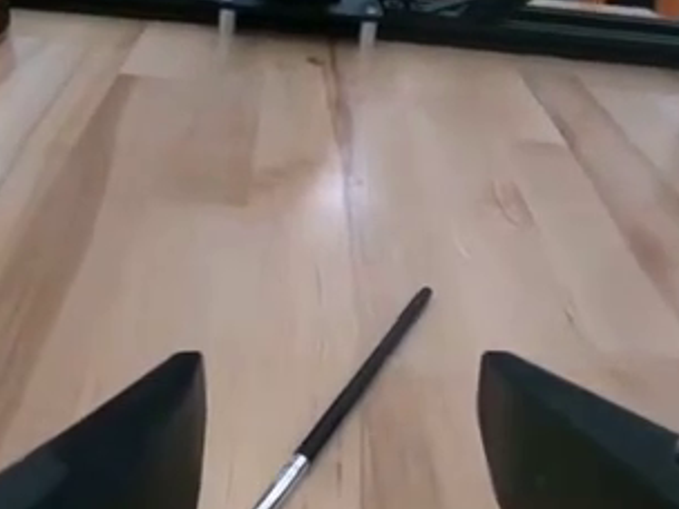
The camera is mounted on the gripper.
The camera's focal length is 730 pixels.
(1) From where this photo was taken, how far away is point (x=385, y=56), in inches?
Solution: 21.0 inches, roughly.
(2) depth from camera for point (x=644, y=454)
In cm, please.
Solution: It's roughly 7.3 centimetres from the lens.
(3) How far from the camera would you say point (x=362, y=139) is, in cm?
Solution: It's 41.1 centimetres away.
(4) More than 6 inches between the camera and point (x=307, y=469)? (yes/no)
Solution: Yes.
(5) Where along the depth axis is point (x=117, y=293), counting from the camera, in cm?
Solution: I'd estimate 27.0 centimetres.
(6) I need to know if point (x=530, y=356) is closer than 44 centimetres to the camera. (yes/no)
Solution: Yes.
